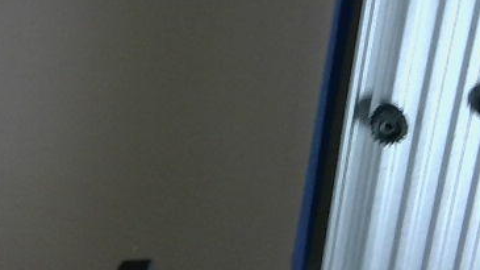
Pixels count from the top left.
* **L/R of the small dark toothed gear near (388, 124) w.r.t. gripper:** right
* **jaw tips to the small dark toothed gear near (388, 124) forward along the approach axis:** 17.8 centimetres
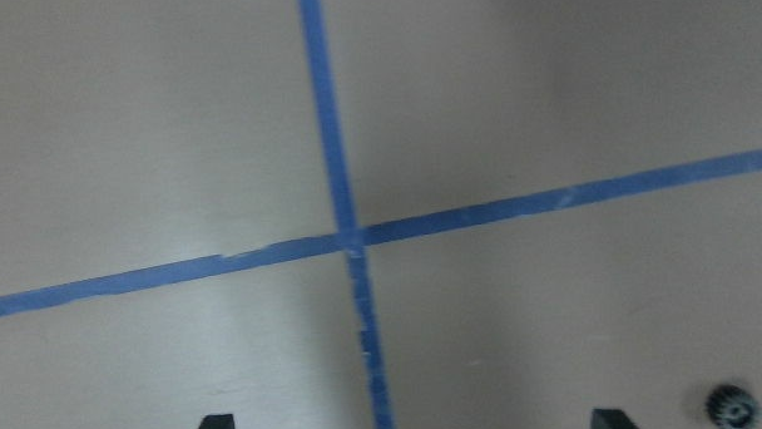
* **L/R of the small dark toothed gear near (732, 408) w.r.t. gripper:** right
* **jaw tips to the small dark toothed gear near (732, 408) forward along the approach axis:** 12.2 centimetres
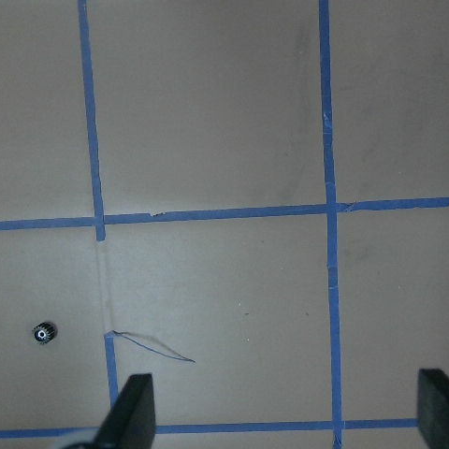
* **L/R of the small dark toothed gear near (46, 331) w.r.t. gripper:** left
* **jaw tips to the small dark toothed gear near (46, 331) forward along the approach axis:** 30.4 centimetres
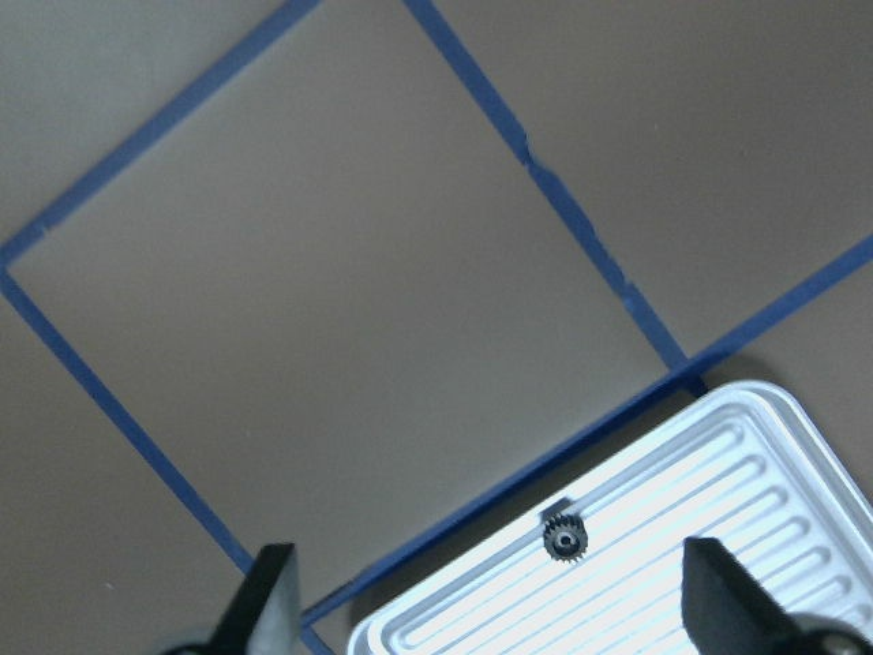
* **L/R of the ribbed silver tray near (738, 470) w.r.t. gripper:** right
* **jaw tips to the small dark toothed gear near (565, 538) forward along the approach axis:** 14.4 centimetres
